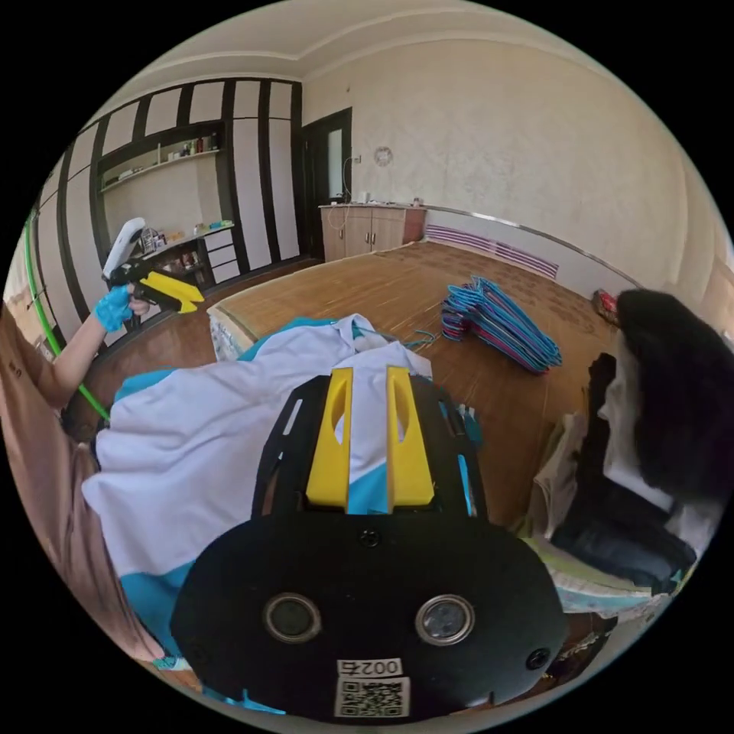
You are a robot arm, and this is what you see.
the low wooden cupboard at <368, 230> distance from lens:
193.0 centimeters
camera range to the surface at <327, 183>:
234.5 centimeters
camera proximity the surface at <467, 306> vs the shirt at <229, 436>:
The shirt at <229, 436>
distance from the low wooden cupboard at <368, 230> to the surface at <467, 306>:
192.0 centimeters
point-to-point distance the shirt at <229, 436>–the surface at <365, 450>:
24.3 centimeters
